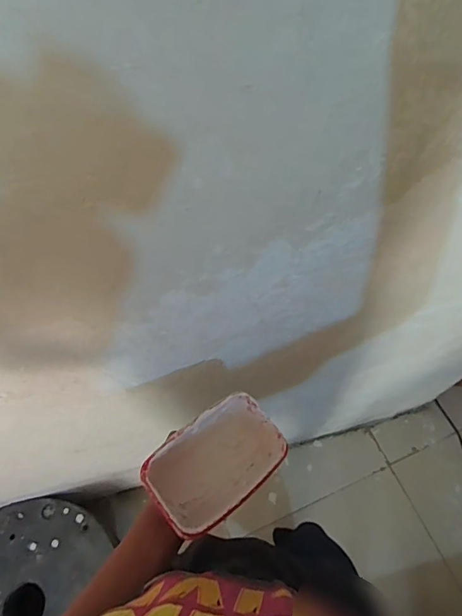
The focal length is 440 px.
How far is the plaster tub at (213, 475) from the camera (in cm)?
51.5
